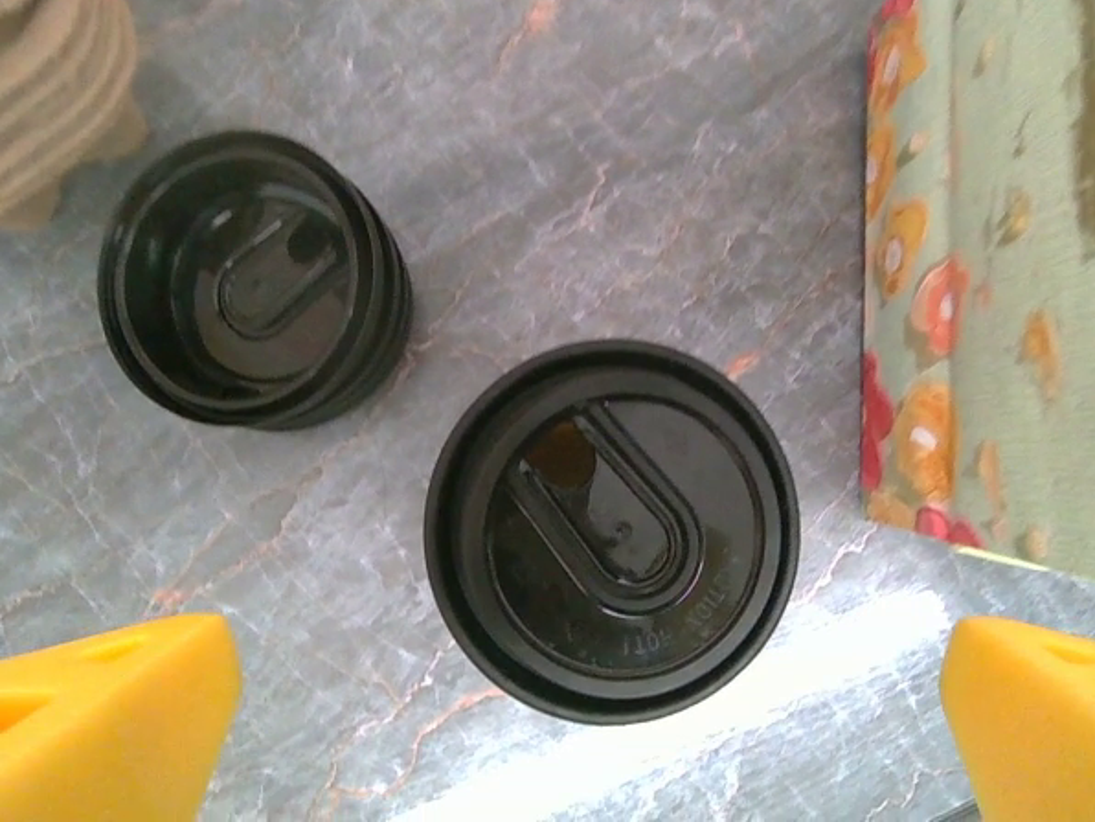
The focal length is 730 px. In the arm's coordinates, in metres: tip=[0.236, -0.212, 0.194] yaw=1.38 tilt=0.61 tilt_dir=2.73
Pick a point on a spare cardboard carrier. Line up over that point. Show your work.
Spare cardboard carrier: pixel (56, 68)
Spot straight below the gripper: (547, 586)
Error right in the image ≈ -0.133 m
Error up in the image ≈ 0.138 m
Image right, in the arm's axes = (cos(yaw), sin(yaw)) = (cos(1.38), sin(1.38)) = (0.190, 0.982)
Image up, in the arm's axes = (-sin(yaw), cos(yaw)) = (-0.982, 0.190)
Move = error right × image right + error up × image up = -0.133 × (0.190, 0.982) + 0.138 × (-0.982, 0.190) = (-0.161, -0.104) m
Goal = tip + move = (0.236, -0.212) + (-0.161, -0.104) = (0.075, -0.316) m
Distance to move = √((-0.161)² + (-0.104)²) = 0.192 m
Lined up already (within 0.02 m)? 0.192 ≥ 0.02, so no
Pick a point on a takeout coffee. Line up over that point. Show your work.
Takeout coffee: pixel (612, 532)
Spot straight below the gripper: (547, 586)
Error right in the image ≈ 0.015 m
Error up in the image ≈ 0.011 m
Image right, in the arm's axes = (cos(yaw), sin(yaw)) = (cos(1.38), sin(1.38)) = (0.190, 0.982)
Image up, in the arm's axes = (-sin(yaw), cos(yaw)) = (-0.982, 0.190)
Move = error right × image right + error up × image up = 0.015 × (0.190, 0.982) + 0.011 × (-0.982, 0.190) = (-0.008, 0.017) m
Goal = tip + move = (0.236, -0.212) + (-0.008, 0.017) = (0.228, -0.195) m
Distance to move = √((-0.008)² + 0.017²) = 0.019 m
Lined up already (within 0.02 m)? 0.019 < 0.02, so yes
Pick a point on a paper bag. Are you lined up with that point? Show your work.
Paper bag: pixel (1002, 252)
Spot straight below the gripper: (547, 586)
Error right in the image ≈ 0.126 m
Error up in the image ≈ 0.081 m
Image right, in the arm's axes = (cos(yaw), sin(yaw)) = (cos(1.38), sin(1.38)) = (0.190, 0.982)
Image up, in the arm's axes = (-sin(yaw), cos(yaw)) = (-0.982, 0.190)
Move = error right × image right + error up × image up = 0.126 × (0.190, 0.982) + 0.081 × (-0.982, 0.190) = (-0.056, 0.139) m
Goal = tip + move = (0.236, -0.212) + (-0.056, 0.139) = (0.180, -0.073) m
Distance to move = √((-0.056)² + 0.139²) = 0.150 m
Lined up (within 0.02 m)? 0.150 ≥ 0.02, so no
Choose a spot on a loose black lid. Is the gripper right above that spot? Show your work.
Loose black lid: pixel (254, 280)
Spot straight below the gripper: (547, 586)
Error right in the image ≈ -0.087 m
Error up in the image ≈ 0.088 m
Image right, in the arm's axes = (cos(yaw), sin(yaw)) = (cos(1.38), sin(1.38)) = (0.190, 0.982)
Image up, in the arm's axes = (-sin(yaw), cos(yaw)) = (-0.982, 0.190)
Move = error right × image right + error up × image up = -0.087 × (0.190, 0.982) + 0.088 × (-0.982, 0.190) = (-0.103, -0.069) m
Goal = tip + move = (0.236, -0.212) + (-0.103, -0.069) = (0.133, -0.281) m
Distance to move = √((-0.103)² + (-0.069)²) = 0.124 m
Lined up (within 0.02 m)? 0.124 ≥ 0.02, so no
